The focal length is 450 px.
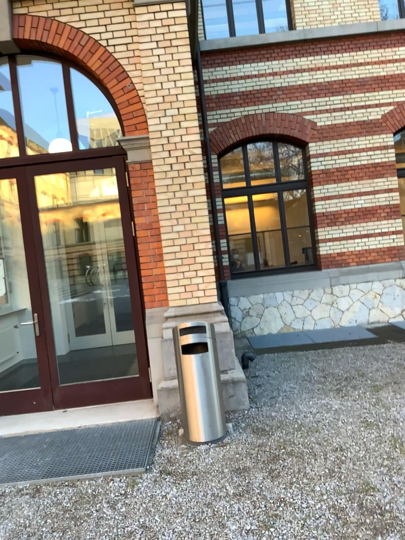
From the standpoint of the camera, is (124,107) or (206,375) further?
(124,107)

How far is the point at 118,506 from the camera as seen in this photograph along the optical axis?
2980mm

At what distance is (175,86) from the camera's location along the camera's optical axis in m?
4.60

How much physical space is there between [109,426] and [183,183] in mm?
2494

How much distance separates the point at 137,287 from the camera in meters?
4.93

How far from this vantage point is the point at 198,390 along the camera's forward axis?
3830mm

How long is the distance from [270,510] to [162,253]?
8.77 feet

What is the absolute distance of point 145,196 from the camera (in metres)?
4.78

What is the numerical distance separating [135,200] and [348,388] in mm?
2982

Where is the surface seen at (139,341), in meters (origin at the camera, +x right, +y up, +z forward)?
(-0.69, -0.86, 5.00)

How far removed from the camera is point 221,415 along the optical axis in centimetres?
401

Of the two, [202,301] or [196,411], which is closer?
[196,411]

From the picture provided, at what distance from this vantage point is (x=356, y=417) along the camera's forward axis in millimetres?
3939

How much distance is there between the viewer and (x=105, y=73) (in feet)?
15.7

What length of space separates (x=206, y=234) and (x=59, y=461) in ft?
8.17

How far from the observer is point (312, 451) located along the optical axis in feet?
11.2

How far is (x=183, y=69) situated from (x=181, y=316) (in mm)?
2518

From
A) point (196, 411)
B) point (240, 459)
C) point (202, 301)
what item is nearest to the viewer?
point (240, 459)

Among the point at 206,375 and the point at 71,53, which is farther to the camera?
the point at 71,53

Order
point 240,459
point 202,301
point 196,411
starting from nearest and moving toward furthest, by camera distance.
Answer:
point 240,459 → point 196,411 → point 202,301

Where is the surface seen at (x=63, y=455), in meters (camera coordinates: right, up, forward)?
(-1.15, -1.60, 3.76)

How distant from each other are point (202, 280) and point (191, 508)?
7.44 feet

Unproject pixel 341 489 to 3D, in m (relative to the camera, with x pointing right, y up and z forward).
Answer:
(0.90, -1.44, 2.88)
